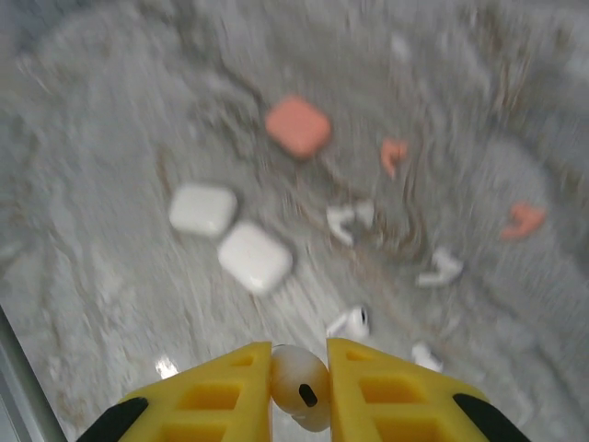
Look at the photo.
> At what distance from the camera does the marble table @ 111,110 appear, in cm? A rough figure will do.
About 42 cm.
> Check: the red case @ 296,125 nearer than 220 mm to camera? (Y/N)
N
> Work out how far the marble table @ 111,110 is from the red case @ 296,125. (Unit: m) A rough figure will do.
0.24 m
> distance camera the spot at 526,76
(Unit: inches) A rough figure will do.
Around 12 in.
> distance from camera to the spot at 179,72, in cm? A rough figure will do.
41 cm.
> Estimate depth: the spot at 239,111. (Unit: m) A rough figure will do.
Estimated at 0.37 m.
